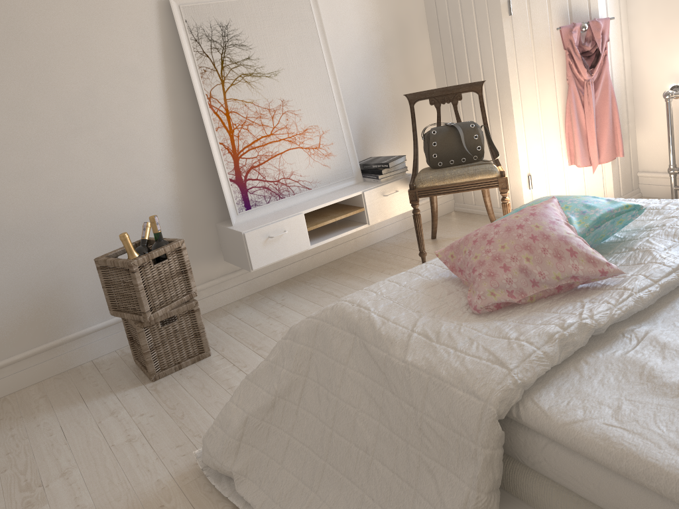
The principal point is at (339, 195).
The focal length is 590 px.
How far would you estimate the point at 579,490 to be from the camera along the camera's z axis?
3.36 feet

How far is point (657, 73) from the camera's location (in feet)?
11.0

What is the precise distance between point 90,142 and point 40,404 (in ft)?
3.82

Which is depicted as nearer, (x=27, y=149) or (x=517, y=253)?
(x=517, y=253)

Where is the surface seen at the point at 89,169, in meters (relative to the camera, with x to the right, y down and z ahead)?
(-1.17, -0.12, 2.73)

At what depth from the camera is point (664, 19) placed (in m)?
3.25

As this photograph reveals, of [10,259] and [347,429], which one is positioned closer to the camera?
[347,429]

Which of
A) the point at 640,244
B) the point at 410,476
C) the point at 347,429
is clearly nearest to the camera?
the point at 410,476

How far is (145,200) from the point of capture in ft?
9.48

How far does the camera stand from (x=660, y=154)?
3.48 meters

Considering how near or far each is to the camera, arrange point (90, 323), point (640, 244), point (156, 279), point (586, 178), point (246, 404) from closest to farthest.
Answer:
1. point (640, 244)
2. point (246, 404)
3. point (156, 279)
4. point (90, 323)
5. point (586, 178)

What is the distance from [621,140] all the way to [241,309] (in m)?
2.35

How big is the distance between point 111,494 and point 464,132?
91.1 inches

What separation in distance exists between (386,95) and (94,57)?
5.68 ft

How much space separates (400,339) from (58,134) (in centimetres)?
200

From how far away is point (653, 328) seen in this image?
48.9 inches

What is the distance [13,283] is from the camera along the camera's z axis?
2591 millimetres

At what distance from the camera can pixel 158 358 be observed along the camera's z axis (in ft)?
8.14

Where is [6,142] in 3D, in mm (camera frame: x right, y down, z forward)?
(-1442, -229, 2531)

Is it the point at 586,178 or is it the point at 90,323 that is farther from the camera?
the point at 586,178

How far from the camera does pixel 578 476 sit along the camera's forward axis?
1.01 meters

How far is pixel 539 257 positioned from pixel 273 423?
2.85 feet

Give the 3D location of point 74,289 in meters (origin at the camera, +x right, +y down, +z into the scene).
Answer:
(-1.24, 0.44, 2.74)
